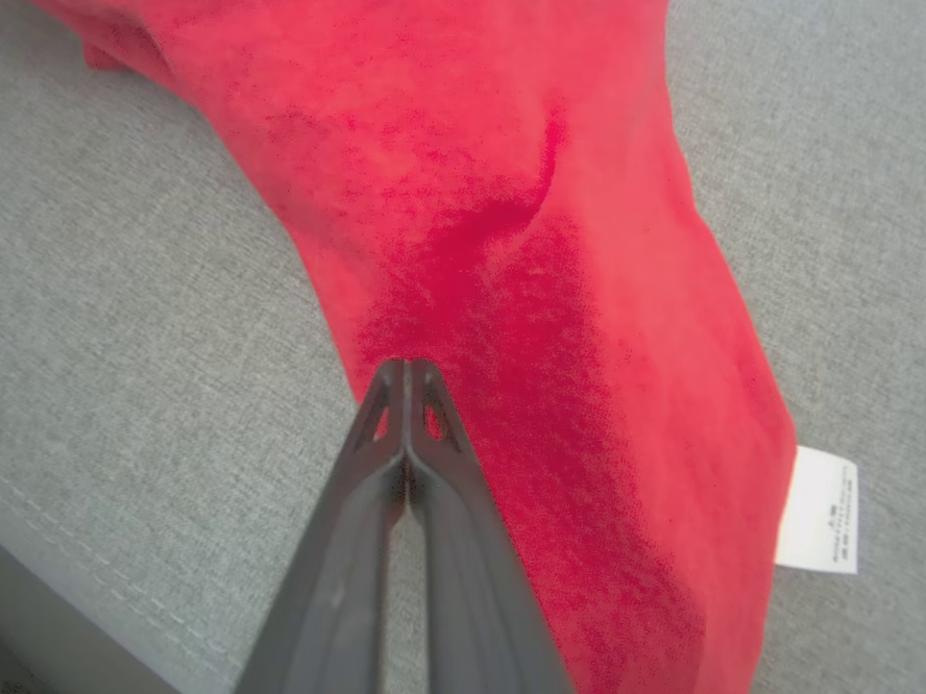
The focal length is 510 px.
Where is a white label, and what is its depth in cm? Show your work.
Position in the image: (815, 538)
Opposite edges: (815, 570), (830, 455)
Size in pixels = sqrt((830 - 815)^2 + (570 - 455)^2) = 116 px
Actual size: about 2.6 cm
Distance from the camera = focal length * actual size / size in pixels = 510 * 2.6 / 116 = 11.4 cm
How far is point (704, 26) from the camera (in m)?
0.168
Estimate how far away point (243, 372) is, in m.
0.128
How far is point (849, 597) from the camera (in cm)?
11.1
